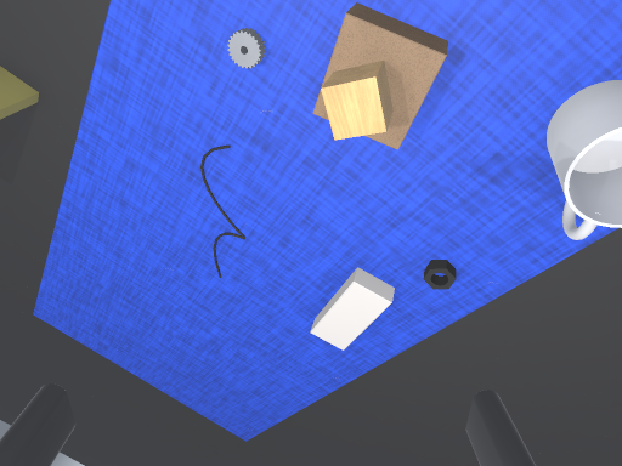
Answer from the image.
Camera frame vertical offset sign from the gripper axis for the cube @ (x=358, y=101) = up
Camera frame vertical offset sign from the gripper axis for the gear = up
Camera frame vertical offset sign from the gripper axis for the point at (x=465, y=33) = up
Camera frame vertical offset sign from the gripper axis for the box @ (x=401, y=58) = up
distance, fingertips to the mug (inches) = 15.5
